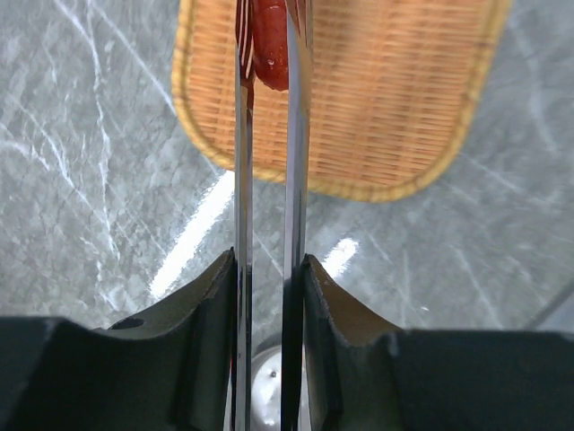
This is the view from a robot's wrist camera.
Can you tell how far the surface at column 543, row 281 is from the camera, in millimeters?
270 millimeters.

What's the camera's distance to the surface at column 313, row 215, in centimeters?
27.2 centimeters.

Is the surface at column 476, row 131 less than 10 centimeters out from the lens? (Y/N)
N.

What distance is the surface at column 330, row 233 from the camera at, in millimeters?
274 millimeters.

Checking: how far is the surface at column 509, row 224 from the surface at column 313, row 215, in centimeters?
14.8 centimeters.

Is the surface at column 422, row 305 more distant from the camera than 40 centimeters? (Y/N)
N.

